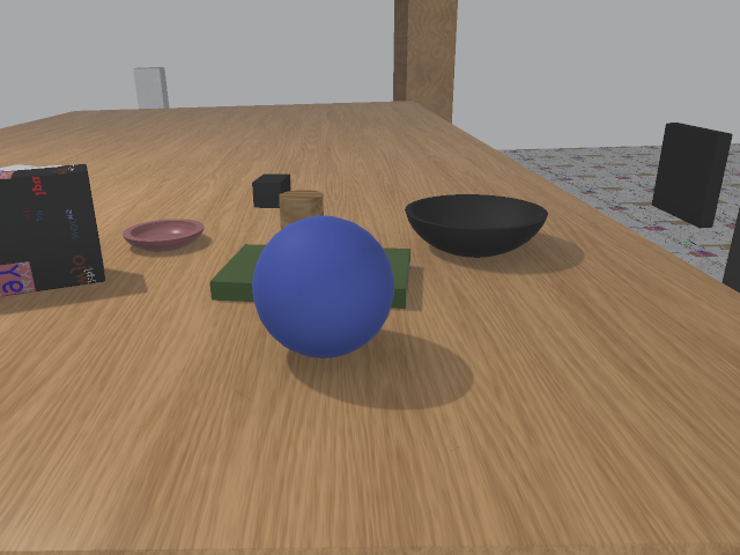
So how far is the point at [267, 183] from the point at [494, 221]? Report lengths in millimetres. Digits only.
180
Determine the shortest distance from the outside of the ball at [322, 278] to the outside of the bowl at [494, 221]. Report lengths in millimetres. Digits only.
88
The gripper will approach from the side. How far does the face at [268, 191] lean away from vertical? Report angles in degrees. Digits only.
0
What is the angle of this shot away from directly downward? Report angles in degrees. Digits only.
69
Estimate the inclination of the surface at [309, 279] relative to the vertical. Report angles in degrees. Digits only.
27
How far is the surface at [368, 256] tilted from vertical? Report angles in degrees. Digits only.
40
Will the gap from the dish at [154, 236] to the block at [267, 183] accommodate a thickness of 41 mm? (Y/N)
Y
